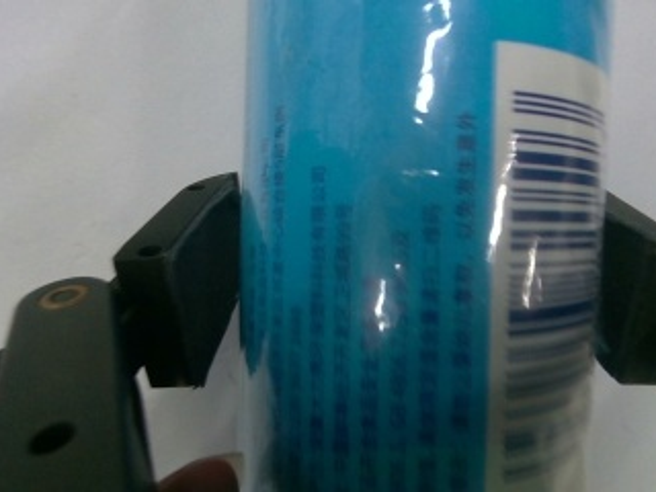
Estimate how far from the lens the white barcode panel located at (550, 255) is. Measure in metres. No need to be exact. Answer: Roughly 0.06 m from the viewpoint.
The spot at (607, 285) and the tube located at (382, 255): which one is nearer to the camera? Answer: The tube located at (382, 255), it seems.
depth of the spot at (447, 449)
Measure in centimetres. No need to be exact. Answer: It's 6 cm away.
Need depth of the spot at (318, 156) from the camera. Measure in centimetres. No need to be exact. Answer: The camera is 6 cm from the spot at (318, 156).
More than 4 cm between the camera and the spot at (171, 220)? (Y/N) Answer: Y
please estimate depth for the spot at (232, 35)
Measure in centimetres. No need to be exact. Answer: Close to 10 cm.
